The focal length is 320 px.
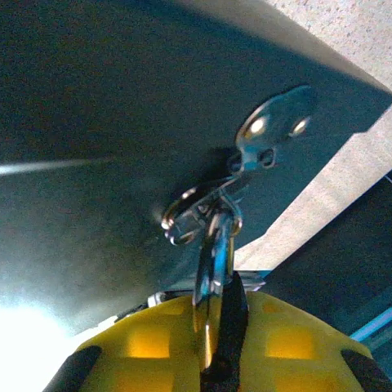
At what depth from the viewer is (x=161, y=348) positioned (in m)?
0.07

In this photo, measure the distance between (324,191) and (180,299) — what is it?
0.48m

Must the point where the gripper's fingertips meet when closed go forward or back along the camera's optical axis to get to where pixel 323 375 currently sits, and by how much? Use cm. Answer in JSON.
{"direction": "back", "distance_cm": 3.7}

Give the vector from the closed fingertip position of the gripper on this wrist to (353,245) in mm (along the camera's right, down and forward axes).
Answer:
(338, 75, 578)

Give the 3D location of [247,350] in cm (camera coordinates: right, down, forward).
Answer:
(1.1, 3.2, 6.5)

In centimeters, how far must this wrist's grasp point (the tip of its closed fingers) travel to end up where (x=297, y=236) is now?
57.5

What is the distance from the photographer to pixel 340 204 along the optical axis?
617mm

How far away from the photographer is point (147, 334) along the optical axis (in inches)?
2.79

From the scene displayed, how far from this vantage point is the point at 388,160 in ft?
1.87

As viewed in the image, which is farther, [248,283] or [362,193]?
[248,283]

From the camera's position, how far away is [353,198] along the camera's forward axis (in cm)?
63.6

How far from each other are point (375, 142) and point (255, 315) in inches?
19.27

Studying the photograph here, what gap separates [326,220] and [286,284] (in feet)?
0.61

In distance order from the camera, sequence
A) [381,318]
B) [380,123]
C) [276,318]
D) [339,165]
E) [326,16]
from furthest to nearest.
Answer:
[381,318], [339,165], [380,123], [326,16], [276,318]

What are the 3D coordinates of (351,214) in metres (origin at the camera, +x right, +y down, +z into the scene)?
(0.347, 0.041, 0.686)

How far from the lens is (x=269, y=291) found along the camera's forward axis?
0.75 m

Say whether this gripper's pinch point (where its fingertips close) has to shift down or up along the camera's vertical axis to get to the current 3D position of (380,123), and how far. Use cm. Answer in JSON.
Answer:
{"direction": "up", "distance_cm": 13.5}

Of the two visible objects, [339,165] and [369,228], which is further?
[369,228]

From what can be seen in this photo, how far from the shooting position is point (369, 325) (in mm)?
625

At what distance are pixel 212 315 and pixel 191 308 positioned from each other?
0.106 ft

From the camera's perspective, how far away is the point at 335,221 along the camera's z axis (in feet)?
2.30

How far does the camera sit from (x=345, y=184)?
1.775 feet

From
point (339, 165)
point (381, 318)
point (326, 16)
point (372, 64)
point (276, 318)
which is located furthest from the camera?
point (381, 318)

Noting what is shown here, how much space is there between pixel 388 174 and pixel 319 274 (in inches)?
10.41

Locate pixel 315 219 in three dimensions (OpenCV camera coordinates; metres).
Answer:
(0.234, 0.045, 0.607)

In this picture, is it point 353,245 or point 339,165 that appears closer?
point 339,165
